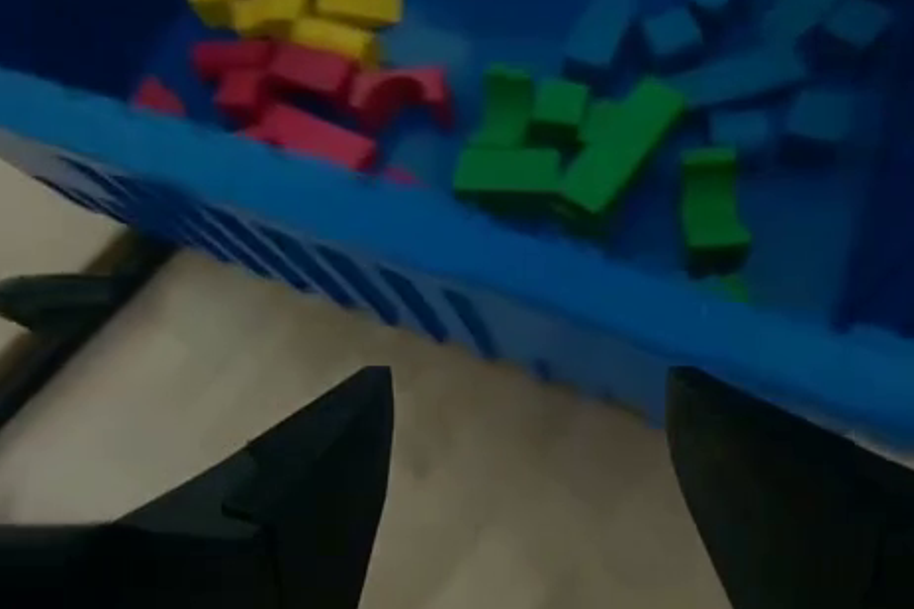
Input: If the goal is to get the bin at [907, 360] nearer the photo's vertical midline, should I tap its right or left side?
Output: right
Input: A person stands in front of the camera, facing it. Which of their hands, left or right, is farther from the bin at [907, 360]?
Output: right
